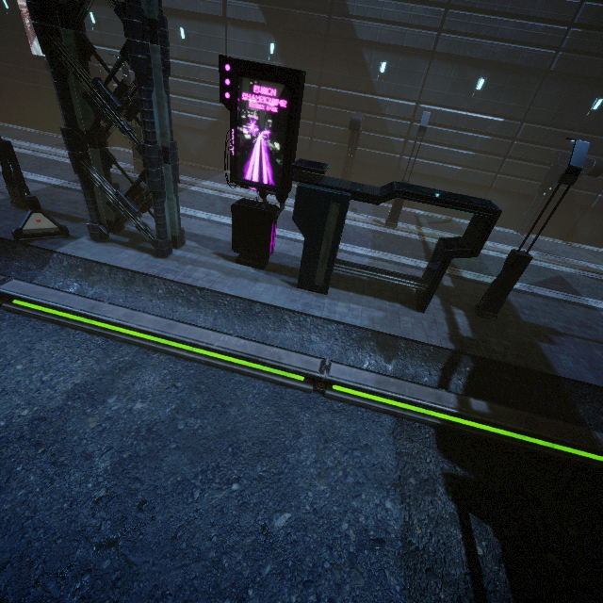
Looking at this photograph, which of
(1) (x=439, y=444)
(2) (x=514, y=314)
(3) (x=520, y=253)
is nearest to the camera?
(1) (x=439, y=444)

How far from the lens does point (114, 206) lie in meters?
10.2

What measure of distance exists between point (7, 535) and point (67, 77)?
431 inches

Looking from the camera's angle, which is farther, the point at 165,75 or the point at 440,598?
the point at 165,75

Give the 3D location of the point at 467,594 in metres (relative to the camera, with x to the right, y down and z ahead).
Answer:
(2.94, 5.17, 5.32)

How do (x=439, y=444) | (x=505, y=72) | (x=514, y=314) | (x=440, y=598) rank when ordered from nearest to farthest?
(x=440, y=598) < (x=439, y=444) < (x=514, y=314) < (x=505, y=72)

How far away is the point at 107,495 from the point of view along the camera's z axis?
573 centimetres

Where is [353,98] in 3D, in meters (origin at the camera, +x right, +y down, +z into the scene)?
(3.16, -12.27, 18.22)

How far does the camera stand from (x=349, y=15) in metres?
16.3

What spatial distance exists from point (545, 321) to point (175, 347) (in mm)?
12931

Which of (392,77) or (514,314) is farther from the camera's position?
(392,77)

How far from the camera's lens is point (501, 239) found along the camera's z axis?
60.2 ft

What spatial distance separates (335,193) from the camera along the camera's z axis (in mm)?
8578

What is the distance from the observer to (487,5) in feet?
49.3

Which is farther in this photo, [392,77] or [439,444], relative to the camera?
[392,77]

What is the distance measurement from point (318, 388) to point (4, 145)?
14.3 metres

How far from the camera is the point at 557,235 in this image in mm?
20156

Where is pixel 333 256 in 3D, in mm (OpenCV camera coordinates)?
(1011, -1433, 9656)

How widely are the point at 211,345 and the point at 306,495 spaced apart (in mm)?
4309

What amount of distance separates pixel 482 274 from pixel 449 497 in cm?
1036

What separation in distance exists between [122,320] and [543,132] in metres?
23.2

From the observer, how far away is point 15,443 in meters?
6.23

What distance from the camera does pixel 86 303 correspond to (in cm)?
887
